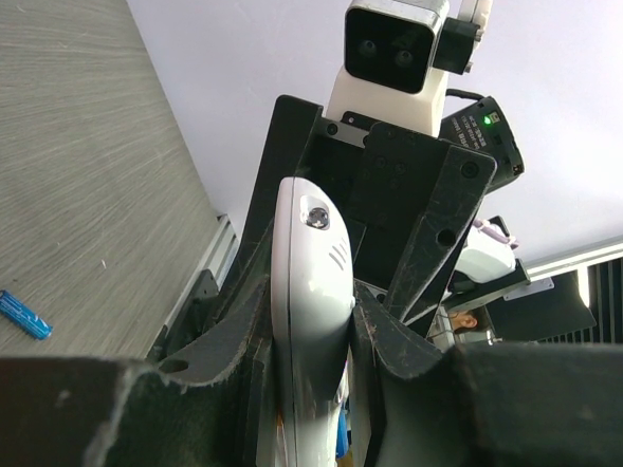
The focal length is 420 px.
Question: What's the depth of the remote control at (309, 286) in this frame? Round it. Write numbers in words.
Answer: Nine centimetres.

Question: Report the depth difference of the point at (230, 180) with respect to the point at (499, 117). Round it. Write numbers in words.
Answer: Fifty centimetres.

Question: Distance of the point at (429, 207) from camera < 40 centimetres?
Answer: Yes.

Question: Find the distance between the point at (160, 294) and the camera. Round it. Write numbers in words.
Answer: Forty-six centimetres.

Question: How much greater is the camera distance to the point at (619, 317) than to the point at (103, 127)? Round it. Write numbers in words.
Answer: Two hundred seventy-six centimetres.

